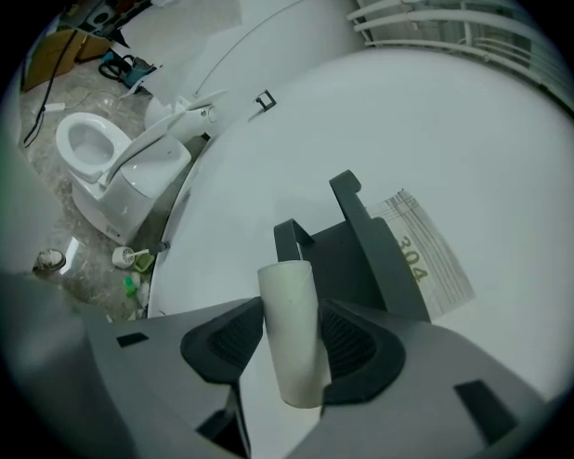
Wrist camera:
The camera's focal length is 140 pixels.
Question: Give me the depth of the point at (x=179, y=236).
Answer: 548 mm

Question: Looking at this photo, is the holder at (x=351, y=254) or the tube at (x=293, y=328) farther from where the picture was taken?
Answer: The holder

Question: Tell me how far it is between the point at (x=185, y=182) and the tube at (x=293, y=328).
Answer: 1493 mm

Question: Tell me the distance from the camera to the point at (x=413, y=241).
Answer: 86 mm

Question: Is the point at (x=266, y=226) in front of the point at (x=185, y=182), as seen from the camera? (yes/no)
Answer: Yes

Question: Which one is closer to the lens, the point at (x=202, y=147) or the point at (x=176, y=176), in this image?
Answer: The point at (x=176, y=176)

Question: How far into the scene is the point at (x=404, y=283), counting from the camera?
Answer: 59 mm

